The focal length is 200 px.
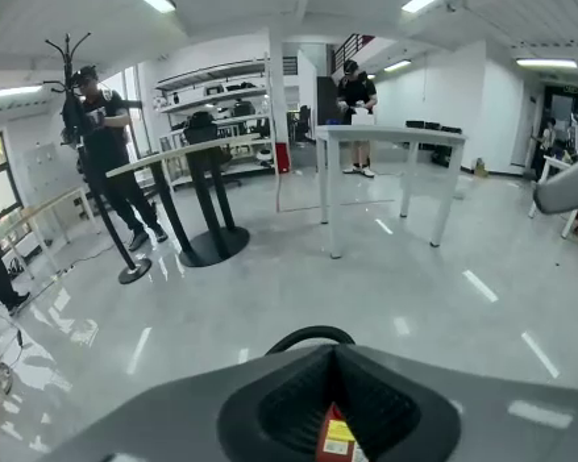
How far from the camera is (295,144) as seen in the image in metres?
4.819

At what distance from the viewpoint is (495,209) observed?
140.3 cm

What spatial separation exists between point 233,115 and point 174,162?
1.517m

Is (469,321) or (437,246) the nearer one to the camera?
(469,321)

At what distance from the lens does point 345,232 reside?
4.388 ft

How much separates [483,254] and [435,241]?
0.364 metres

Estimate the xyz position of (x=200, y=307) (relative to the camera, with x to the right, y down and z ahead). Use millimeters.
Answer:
(-442, 359, 926)

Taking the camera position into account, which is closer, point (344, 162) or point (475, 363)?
point (475, 363)

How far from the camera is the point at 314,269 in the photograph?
1.047m

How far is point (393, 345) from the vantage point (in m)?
0.586

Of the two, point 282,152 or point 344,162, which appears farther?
point 344,162

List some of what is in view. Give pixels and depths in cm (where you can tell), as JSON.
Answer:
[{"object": "white table", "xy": [391, 137], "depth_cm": 77.2}, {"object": "red vacuum", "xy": [339, 448]}]

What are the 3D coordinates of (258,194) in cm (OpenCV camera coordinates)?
(-35.0, -42.2, 232.8)

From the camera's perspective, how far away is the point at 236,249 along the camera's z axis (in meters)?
1.324

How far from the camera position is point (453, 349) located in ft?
1.619

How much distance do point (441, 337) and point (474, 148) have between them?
12.769ft

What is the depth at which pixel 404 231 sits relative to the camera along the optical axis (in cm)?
124.9

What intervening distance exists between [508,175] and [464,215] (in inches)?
144.97
